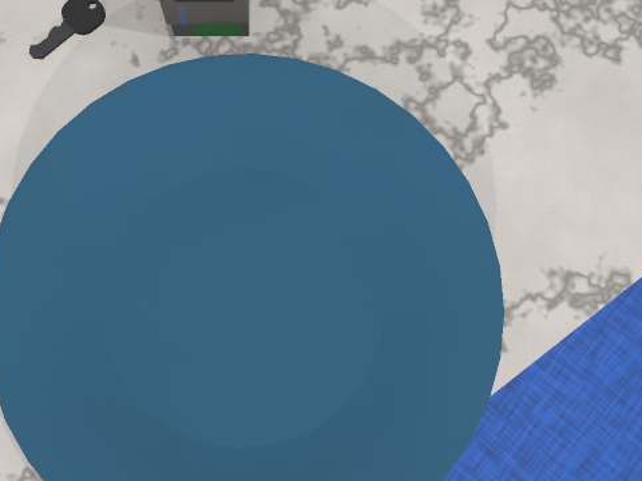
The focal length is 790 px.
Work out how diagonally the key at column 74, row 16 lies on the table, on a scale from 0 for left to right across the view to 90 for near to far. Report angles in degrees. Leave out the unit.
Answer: 42
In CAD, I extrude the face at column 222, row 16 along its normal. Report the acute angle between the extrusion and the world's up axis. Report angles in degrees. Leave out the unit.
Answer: 90
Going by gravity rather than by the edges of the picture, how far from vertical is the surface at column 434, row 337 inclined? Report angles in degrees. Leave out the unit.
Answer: 62
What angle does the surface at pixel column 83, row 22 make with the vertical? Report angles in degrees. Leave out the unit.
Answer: 90
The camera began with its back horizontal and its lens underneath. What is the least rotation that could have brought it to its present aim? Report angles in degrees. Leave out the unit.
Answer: 10
